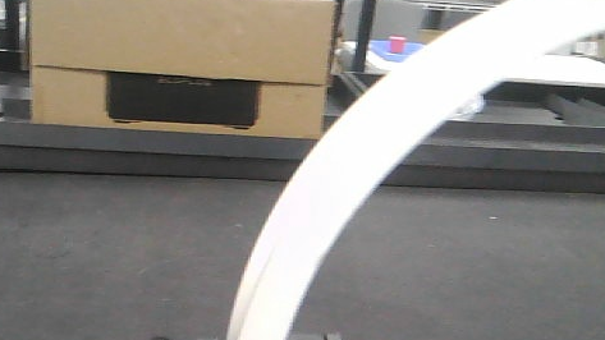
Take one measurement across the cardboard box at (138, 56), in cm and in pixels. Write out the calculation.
Real span ≈ 44.8 cm
Edge pixels: (32, 48), (328, 72)
Span in the image = √((328 − 32)² + (72 − 48)²) = 297 px
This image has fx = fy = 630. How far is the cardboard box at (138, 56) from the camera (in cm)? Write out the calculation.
Distance from the camera = focal length × real span / span in the image = 630 × 44.8 / 297 = 95.0 cm
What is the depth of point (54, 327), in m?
0.64
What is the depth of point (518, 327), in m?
0.71
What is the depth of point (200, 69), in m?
0.97
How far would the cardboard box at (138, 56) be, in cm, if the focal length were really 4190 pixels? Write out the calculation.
Distance from the camera = focal length × real span / span in the image = 4190 × 44.8 / 297 = 632.0 cm
